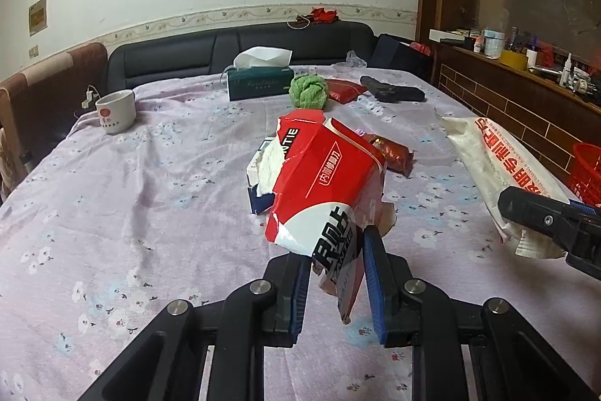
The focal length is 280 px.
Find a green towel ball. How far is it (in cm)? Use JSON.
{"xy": [308, 89], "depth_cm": 46.8}
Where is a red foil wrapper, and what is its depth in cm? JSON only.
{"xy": [400, 160], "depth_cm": 31.9}
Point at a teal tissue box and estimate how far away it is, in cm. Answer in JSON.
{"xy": [255, 81], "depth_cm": 53.1}
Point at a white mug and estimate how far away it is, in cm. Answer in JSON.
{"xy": [116, 107], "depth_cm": 37.0}
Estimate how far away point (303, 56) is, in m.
1.486
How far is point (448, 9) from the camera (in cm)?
122.8
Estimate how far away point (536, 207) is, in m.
0.111
